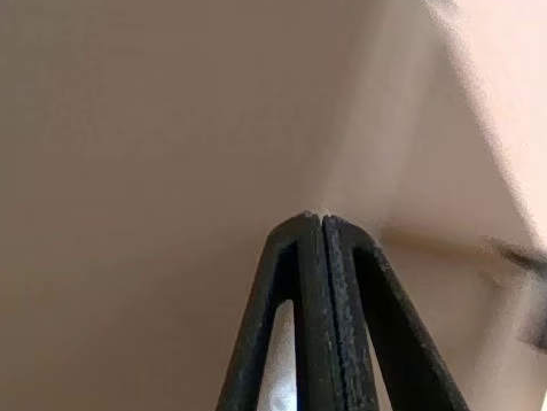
What distance separates the surface at (1, 356) from the camera (inches)?

6.3 inches.

What's the distance to the surface at (70, 101) from the camera position (inches)?

6.6 inches.

Please report the distance between the lens and the surface at (78, 162). Give it in inches.

6.5 inches.

Could you estimate how far the surface at (12, 21) is from the camera (inches)?

7.0 inches.

Estimate the true distance between the surface at (70, 101) and the surface at (1, 356). Give it in inches.

2.3 inches.

